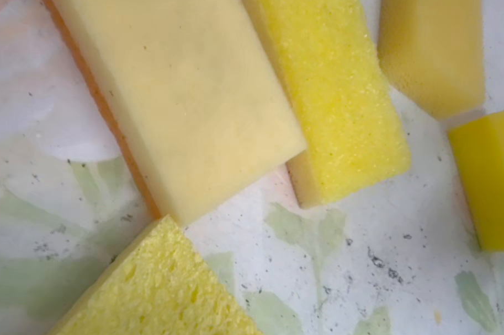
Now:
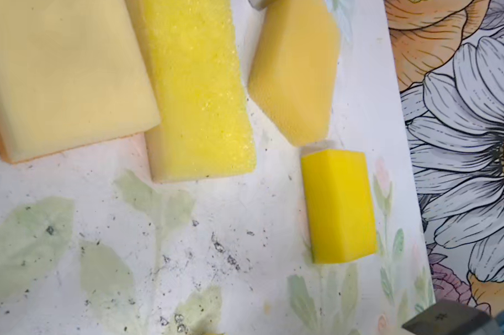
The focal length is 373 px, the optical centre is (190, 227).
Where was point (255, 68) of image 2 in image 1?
[383, 43]
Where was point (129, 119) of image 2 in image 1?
[276, 153]
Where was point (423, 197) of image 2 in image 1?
out of view
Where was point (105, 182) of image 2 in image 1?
[255, 223]
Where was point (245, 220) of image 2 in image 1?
[399, 223]
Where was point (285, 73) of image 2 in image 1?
[424, 39]
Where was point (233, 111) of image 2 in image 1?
[377, 106]
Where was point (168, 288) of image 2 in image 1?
[334, 322]
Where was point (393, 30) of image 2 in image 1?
out of view
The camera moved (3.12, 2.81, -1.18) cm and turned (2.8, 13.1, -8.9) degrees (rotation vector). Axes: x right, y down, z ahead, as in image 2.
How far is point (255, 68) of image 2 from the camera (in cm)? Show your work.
In image 1: (383, 43)
Lens distortion: small, but non-square pixels can throw off triangulation
Estimated depth ≈ 26.6 cm
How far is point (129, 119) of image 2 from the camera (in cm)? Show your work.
In image 1: (276, 153)
Lens distortion: small, but non-square pixels can throw off triangulation
Estimated depth ≈ 16.8 cm
